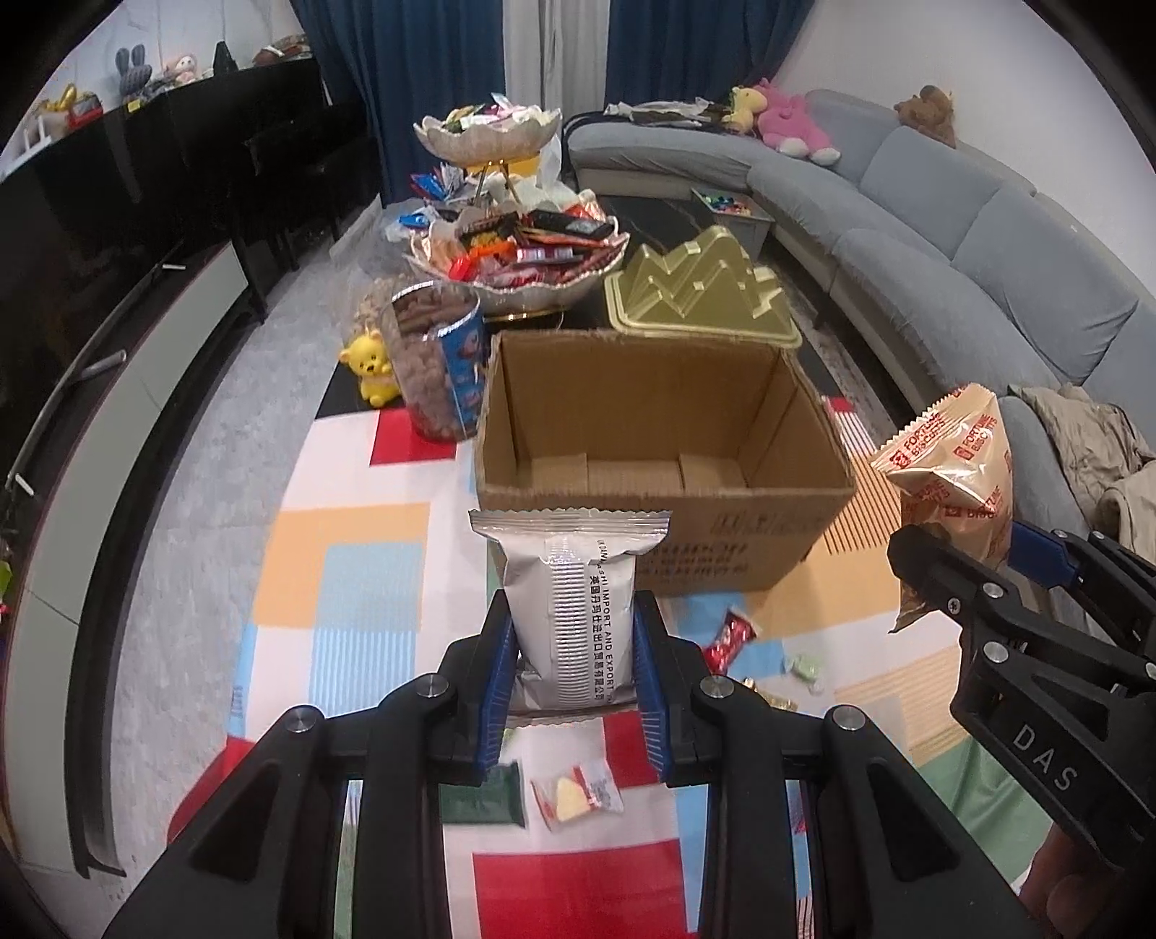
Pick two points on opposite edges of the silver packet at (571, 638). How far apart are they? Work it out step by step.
Real span ≈ 4.9 cm
Endpoints: (569, 509), (573, 709)
Apparent span = √((573 - 569)² + (709 - 509)²) = 200 px
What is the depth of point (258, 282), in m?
1.27
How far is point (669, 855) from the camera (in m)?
0.24
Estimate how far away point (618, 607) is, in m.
0.10
